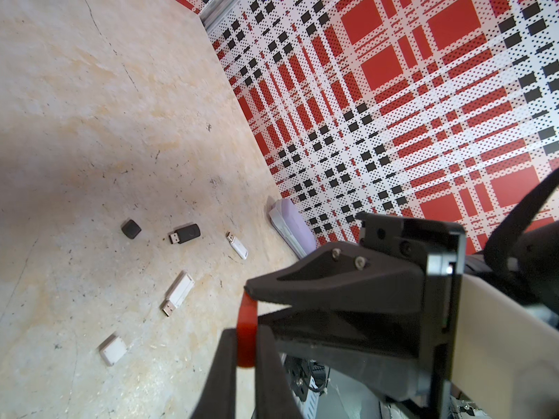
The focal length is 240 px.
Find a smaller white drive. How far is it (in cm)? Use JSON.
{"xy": [237, 245], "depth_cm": 41.7}
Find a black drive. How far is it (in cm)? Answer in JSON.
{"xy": [186, 234], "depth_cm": 32.9}
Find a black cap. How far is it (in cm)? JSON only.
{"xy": [130, 228], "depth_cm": 26.8}
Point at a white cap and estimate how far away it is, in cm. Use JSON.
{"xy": [112, 350], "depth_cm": 21.5}
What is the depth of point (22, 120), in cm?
22.3
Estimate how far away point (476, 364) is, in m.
0.106
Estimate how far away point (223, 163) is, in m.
0.482
